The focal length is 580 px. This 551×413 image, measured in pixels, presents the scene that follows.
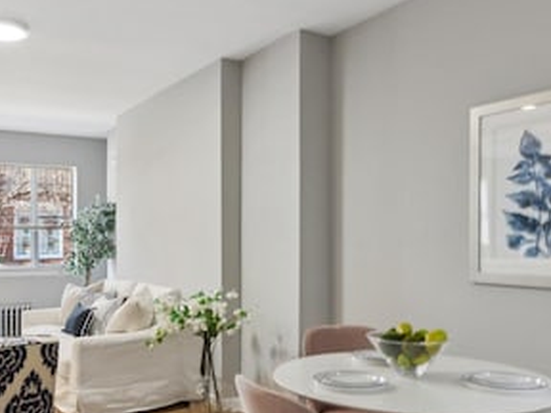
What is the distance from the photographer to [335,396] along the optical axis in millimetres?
1937

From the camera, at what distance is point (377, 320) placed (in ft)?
11.6

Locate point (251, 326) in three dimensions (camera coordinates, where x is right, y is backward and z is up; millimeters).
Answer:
(-191, -4191, -875)

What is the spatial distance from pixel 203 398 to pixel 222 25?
8.51ft

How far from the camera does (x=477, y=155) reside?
3.06 m

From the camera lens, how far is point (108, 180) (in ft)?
23.8

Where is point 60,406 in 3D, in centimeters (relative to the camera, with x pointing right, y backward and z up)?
(-158, -397, -147)

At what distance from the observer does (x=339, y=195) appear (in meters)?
3.86

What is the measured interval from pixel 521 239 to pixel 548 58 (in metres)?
0.81

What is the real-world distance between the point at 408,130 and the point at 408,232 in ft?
1.87

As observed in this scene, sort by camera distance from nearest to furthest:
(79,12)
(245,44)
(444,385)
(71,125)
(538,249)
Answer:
1. (444,385)
2. (538,249)
3. (79,12)
4. (245,44)
5. (71,125)

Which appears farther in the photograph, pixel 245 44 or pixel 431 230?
pixel 245 44

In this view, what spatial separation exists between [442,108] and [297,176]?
0.96 meters

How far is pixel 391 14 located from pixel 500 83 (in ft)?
2.91

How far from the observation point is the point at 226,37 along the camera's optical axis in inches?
155

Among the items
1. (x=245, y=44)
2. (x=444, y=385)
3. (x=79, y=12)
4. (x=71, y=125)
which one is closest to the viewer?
(x=444, y=385)

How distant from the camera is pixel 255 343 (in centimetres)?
414

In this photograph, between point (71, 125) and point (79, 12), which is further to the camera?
point (71, 125)

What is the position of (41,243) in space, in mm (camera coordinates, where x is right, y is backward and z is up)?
(-3031, -7075, -476)

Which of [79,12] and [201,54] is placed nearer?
[79,12]

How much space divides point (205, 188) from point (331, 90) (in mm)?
1214

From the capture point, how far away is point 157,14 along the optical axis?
3462mm

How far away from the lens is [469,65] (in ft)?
10.3
